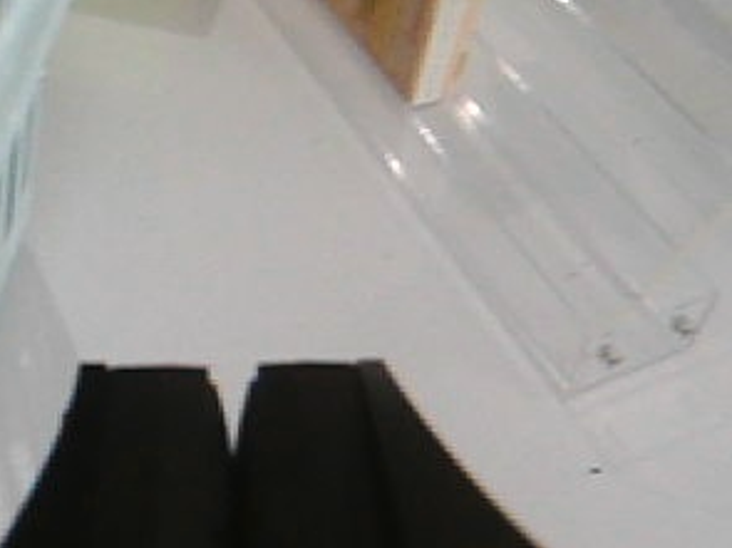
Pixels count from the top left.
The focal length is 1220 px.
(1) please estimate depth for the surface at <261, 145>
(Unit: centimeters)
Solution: 48.1
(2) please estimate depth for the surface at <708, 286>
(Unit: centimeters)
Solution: 46.4
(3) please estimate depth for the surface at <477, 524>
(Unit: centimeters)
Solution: 8.9
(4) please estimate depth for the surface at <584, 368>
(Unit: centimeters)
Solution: 43.4
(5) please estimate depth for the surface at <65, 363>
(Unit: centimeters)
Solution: 40.1
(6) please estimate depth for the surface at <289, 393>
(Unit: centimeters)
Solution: 11.0
